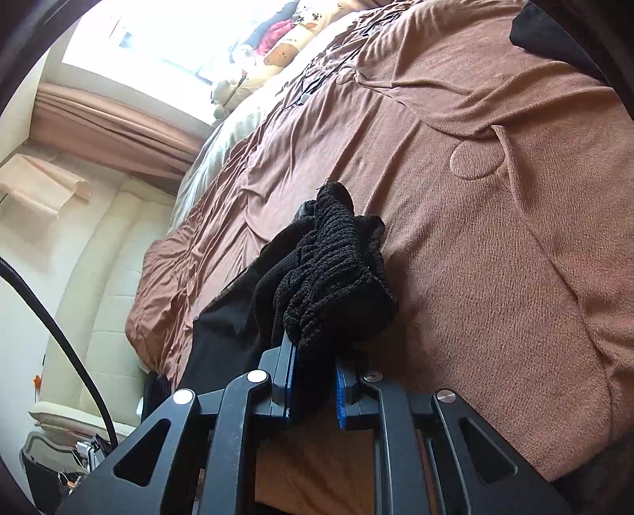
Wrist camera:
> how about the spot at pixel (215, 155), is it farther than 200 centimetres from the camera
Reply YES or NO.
NO.
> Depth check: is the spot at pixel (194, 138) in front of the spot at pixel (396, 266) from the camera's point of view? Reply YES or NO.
NO.
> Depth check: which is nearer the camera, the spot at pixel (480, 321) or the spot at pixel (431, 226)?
The spot at pixel (480, 321).
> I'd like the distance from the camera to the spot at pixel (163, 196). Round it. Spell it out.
One hundred fifty-nine centimetres.
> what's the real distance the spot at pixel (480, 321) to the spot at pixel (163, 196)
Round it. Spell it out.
Two hundred centimetres.
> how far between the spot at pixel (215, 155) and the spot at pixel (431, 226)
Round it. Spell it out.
Ninety-eight centimetres.
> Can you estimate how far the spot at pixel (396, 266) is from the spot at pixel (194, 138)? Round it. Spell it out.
One hundred seventy-six centimetres.
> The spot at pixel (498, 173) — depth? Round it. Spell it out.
Fourteen centimetres.
